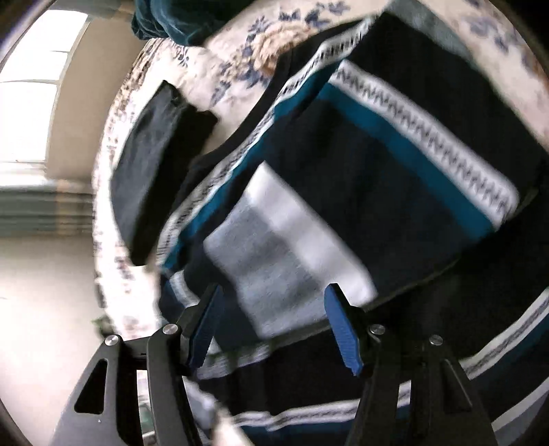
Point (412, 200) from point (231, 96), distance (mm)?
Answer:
258 millimetres
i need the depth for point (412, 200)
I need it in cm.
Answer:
11.5 centimetres
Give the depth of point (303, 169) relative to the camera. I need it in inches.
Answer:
6.4 inches
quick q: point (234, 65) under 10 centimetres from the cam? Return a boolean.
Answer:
false
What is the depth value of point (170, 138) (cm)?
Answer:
25.4 centimetres
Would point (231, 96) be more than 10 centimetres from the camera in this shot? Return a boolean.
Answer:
true
